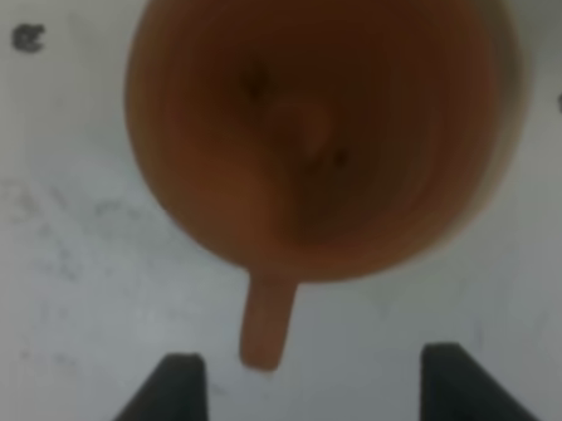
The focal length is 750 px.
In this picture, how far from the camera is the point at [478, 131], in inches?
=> 6.4 in.
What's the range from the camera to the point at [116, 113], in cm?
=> 22.5 cm.
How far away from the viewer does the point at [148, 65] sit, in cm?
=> 15.9 cm.
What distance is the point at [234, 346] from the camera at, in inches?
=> 9.4 in.
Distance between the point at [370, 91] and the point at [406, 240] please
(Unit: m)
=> 0.036 m.
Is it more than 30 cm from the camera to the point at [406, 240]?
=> Nope.
